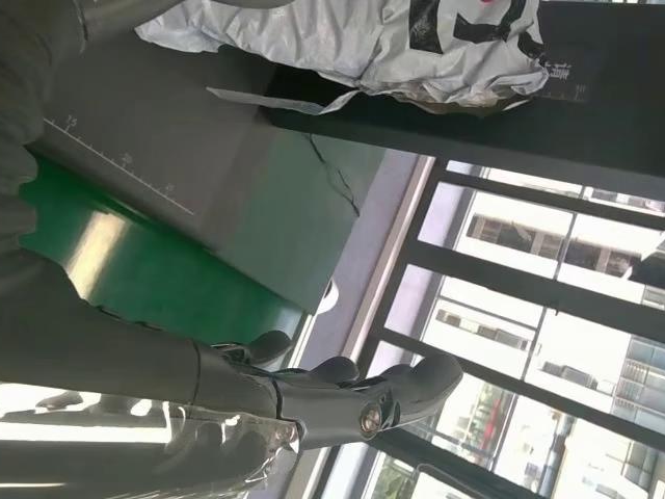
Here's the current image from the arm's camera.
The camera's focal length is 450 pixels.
Depth of the point at (x=569, y=134) from the viewer?
0.327 m.
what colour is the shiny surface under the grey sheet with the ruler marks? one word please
green
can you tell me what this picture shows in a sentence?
it's a tilted close-up from a robot's wrist, with its dark fingers near a work surface that has a plastic package on it, and a barred window looking out on buildings.
I need the actual distance from the package at (x=392, y=43) to the point at (x=635, y=125), not the on-screen one.
0.181 m.
The package at (x=392, y=43) is how far from the camera?
0.310 m.
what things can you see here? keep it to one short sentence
a plastic package, dark robot fingers, a grey mat with ruler markings, a green surface and a window with dark bars.
